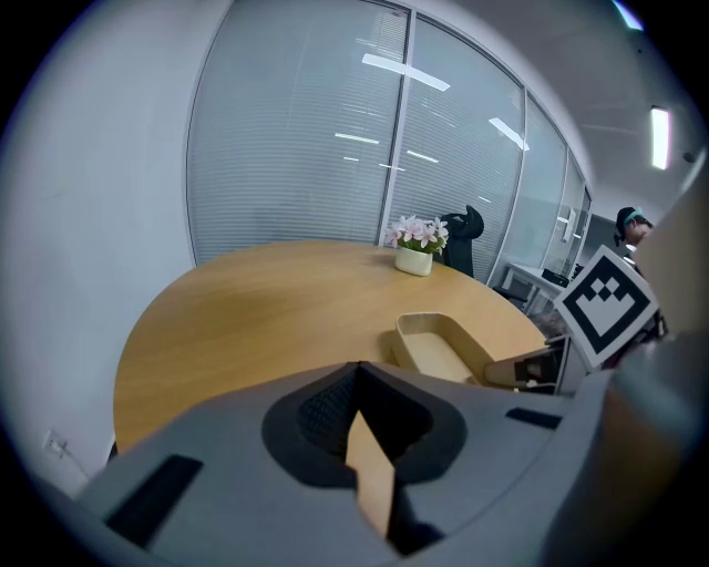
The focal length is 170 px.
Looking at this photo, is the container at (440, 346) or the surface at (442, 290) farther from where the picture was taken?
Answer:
The surface at (442, 290)
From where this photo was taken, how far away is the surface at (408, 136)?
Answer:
65.8 centimetres
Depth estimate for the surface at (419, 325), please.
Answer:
25.8 centimetres
